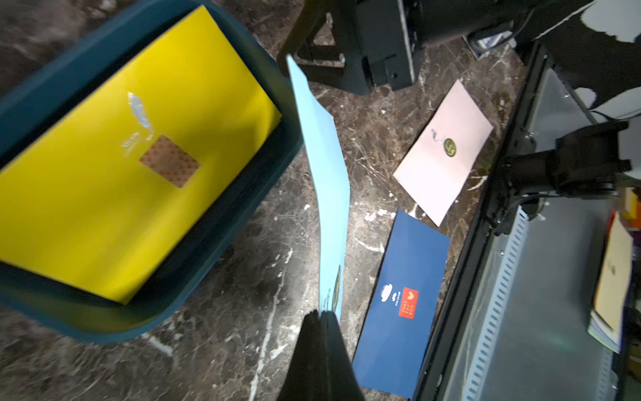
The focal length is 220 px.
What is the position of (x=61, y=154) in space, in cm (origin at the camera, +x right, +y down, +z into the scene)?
(-16.9, -2.5, 15.0)

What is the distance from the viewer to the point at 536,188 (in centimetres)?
36.9

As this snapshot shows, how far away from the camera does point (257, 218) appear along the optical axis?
256 millimetres

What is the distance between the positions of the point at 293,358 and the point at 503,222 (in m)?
0.467

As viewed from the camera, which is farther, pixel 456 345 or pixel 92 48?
pixel 456 345

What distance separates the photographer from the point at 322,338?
0.251 feet

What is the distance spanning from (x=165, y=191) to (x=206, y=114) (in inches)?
2.85

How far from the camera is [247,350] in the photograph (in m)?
0.242

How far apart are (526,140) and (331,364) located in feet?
1.867

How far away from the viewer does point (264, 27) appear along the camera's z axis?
27.5 cm

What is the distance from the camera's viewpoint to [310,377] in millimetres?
62

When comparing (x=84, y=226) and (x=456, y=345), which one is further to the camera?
(x=456, y=345)

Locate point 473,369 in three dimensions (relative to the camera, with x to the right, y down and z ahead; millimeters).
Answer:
(252, 258, 354)

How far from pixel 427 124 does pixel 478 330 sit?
325 millimetres

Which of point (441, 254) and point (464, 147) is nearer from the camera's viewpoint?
point (441, 254)

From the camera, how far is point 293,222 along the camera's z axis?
270mm

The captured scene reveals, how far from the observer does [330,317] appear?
87 mm

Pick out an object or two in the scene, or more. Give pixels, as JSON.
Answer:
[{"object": "light blue envelope", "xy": [326, 173]}]
